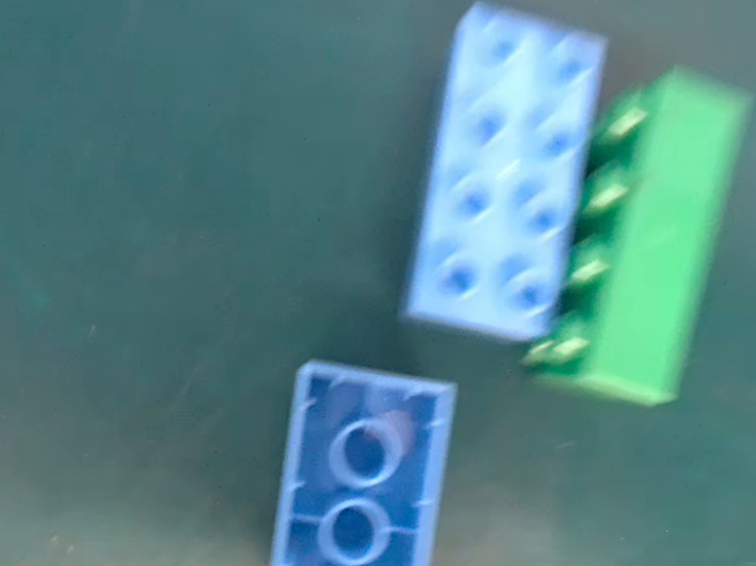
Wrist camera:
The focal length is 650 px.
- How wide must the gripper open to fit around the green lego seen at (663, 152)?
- Approx. 3.1 centimetres.
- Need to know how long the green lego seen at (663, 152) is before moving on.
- Approx. 6.9 centimetres.
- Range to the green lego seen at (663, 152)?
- Approx. 14.2 centimetres.
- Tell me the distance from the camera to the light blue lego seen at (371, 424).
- Approx. 14.0 centimetres.
